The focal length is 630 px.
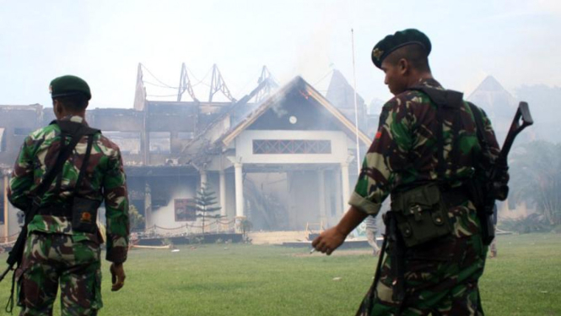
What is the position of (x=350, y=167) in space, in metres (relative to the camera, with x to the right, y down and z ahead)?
(3.99, 0.55, 35.84)

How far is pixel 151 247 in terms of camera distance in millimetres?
24188

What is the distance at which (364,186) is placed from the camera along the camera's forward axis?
115 inches

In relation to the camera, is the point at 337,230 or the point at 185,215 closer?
the point at 337,230

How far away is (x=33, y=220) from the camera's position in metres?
3.64

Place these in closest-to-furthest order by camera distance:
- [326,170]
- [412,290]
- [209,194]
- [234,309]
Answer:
[412,290] → [234,309] → [209,194] → [326,170]

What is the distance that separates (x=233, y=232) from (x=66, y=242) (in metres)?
25.1

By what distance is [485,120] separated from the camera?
10.7ft

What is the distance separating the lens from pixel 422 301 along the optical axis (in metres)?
2.92

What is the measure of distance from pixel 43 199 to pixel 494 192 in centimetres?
248

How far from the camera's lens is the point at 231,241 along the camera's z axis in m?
27.5

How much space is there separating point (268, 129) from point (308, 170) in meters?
4.80

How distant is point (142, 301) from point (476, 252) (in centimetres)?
553

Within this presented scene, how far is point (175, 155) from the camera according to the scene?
33.4 meters

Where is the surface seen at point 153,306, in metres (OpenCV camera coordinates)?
(-1.46, 1.70, 7.23)

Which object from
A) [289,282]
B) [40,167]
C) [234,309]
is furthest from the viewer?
[289,282]

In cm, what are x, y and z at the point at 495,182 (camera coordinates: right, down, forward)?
(105, 12, 307)

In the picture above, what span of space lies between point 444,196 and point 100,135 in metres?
2.13

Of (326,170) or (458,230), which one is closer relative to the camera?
(458,230)

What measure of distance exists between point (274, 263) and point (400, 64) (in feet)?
37.1

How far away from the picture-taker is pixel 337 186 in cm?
3509

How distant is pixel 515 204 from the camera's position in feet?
121

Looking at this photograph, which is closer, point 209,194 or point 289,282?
point 289,282
